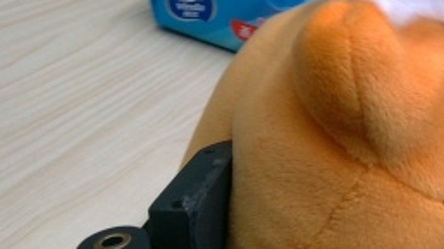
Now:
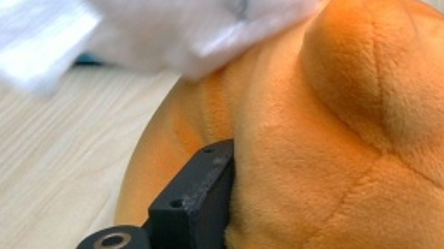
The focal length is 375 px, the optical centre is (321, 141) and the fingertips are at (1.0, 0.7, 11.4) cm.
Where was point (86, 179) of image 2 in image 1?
[181, 145]
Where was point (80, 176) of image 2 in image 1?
[177, 140]
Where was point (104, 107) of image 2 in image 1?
[208, 83]
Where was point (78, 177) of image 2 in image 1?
[175, 141]
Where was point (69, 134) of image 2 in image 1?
[172, 98]
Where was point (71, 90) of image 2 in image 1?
[180, 58]
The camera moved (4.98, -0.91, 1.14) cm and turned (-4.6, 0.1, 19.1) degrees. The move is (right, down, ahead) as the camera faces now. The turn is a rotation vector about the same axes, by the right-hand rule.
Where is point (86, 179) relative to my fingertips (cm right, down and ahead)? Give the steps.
Match in image 1: (181, 145)
Lens distortion: small
Without the rotation = (181, 145) rotated by (4.6, -0.1, -19.1) degrees = (185, 161)
Disparity in x = 185 − 86 = 99 px
Pixels from centre = 185 − 321 = -136 px
Depth = (focal length × move right − pixels from centre × move ahead) / disparity = (375 × 4.98 − (-136) × 1.14) / 99 = (1867.5 − (-155.04)) / 99 = 2022.54 / 99 = 20.4 cm
Right of the camera = (x − centre x) × depth / focal length = (86 − 321) × 20.4 / 375 = -12.8 cm
Down from the camera = (y − centre y) × depth / focal length = (179 − 141) × 20.4 / 375 = 2.1 cm
Offset = (right, down, depth) − fingertips = (-12.8, 2.1, 20.4) − (1.0, 0.7, 11.4) = (-13.8, 1.4, 9.0) cm
If I closed now, would that point be between the fingertips? no
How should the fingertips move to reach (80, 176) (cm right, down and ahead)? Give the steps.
Match in image 1: (177, 140)
Lens distortion: small
Without the rotation = (177, 140) rotated by (4.6, -0.1, -19.1) degrees = (179, 158)
Disparity in x = 179 − 80 = 99 px
Pixels from centre = 179 − 321 = -142 px
Depth = (focal length × move right − pixels from centre × move ahead) / disparity = (375 × 4.98 − (-142) × 1.14) / 99 = (1867.5 − (-161.88)) / 99 = 2029.38 / 99 = 20.5 cm
Right of the camera ≈ -13.4 cm
Down from the camera ≈ 1.9 cm
Offset = (right, down, depth) − fingertips = (-13.4, 1.9, 20.5) − (1.0, 0.7, 11.4) = (-14.4, 1.2, 9.1) cm
If I closed now, would that point be between the fingertips? no
